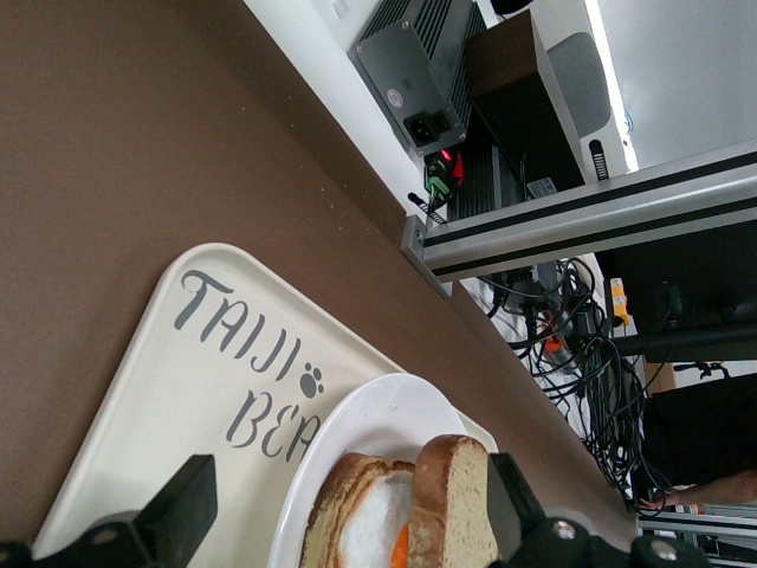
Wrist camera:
If the end effector travels 19cm straight along where it's pointed, does it stop short of the egg slice near column 380, row 515? -> No.
Please state the horizontal and vertical adjustment that aligns the gripper's axis with the egg slice near column 380, row 515. (in cm) -> Right: 0.9cm, down: 6.8cm.
Is the gripper's aim off the plate near column 398, row 411 by no more than 2cm? -> No.
